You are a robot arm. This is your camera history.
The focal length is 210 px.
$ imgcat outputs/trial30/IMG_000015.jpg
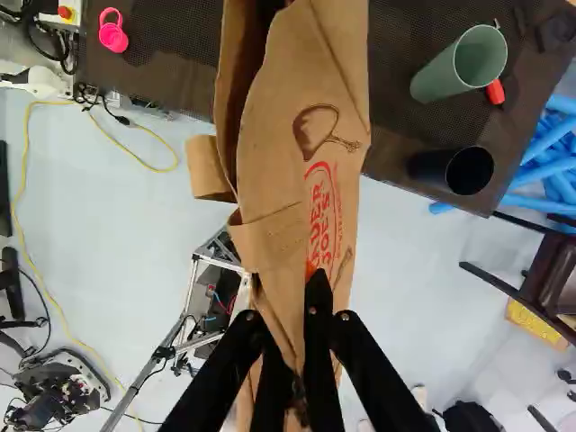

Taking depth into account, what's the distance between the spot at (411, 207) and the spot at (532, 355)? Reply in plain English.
Just about 160 centimetres.
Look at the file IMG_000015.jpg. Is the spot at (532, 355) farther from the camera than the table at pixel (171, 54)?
Yes
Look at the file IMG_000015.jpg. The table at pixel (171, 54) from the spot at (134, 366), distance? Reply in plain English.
roughly 206 centimetres
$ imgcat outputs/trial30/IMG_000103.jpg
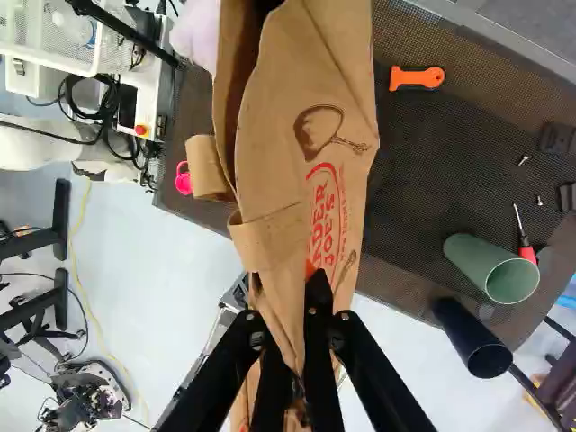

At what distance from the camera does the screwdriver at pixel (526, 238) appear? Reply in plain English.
Roughly 49 centimetres from the viewpoint.
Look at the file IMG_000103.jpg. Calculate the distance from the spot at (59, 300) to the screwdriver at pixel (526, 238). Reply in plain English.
Roughly 260 centimetres.
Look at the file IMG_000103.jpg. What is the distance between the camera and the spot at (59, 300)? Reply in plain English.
Its depth is about 156 centimetres.
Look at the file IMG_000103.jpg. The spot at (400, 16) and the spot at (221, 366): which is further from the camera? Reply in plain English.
Farther: the spot at (400, 16)
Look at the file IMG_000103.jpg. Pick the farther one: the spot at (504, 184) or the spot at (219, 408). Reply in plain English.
Looks like the spot at (504, 184).
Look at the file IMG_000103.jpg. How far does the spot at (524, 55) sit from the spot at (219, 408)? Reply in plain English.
About 72 centimetres apart.
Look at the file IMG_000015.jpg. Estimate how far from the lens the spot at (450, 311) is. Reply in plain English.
144 centimetres, roughly.
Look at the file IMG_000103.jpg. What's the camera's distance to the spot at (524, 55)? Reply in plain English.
Somewhere near 41 centimetres.
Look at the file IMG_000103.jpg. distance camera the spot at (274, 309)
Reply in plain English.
That's 12 centimetres.
